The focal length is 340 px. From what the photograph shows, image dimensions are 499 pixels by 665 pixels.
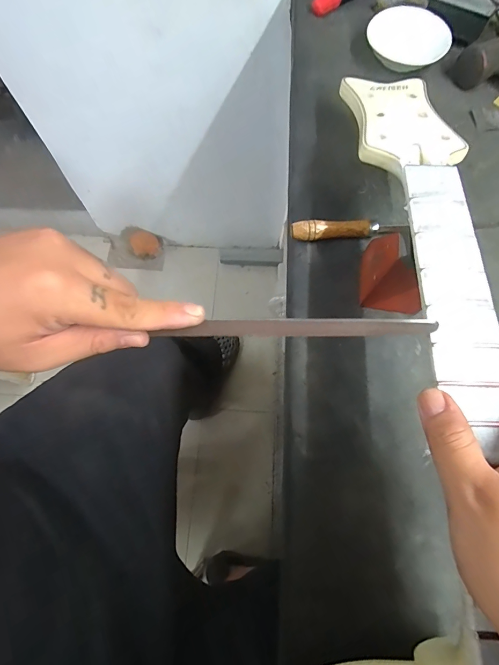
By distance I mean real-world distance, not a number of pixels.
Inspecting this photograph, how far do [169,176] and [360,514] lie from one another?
969mm

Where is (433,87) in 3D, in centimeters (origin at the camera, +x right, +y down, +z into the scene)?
(23.3, -31.2, 44.0)

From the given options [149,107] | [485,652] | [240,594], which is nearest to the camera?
[485,652]

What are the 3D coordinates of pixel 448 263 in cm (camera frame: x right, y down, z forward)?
(14.5, -5.0, 24.9)

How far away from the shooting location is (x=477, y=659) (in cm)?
16.8

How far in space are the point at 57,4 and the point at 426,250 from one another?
823 millimetres

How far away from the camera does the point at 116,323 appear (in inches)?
8.01

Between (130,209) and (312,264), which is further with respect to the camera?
(130,209)

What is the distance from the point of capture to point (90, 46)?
2.242ft

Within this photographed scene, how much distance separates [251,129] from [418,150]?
630 mm

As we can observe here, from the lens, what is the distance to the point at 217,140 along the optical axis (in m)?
0.846

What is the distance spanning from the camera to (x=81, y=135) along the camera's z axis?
881 mm

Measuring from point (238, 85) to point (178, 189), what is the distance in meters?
0.369

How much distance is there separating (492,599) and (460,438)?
71 millimetres

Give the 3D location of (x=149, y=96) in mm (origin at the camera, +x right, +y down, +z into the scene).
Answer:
(-230, -537, 781)

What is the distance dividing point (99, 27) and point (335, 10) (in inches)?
17.72

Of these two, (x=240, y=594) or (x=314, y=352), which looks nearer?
(x=314, y=352)

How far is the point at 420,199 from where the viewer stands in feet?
0.889

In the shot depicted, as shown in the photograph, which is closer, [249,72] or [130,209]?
[249,72]

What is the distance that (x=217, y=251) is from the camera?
122.4 cm

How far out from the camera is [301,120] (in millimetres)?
437

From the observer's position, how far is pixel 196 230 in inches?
45.60

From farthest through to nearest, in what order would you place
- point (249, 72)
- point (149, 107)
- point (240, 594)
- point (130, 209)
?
1. point (130, 209)
2. point (149, 107)
3. point (249, 72)
4. point (240, 594)
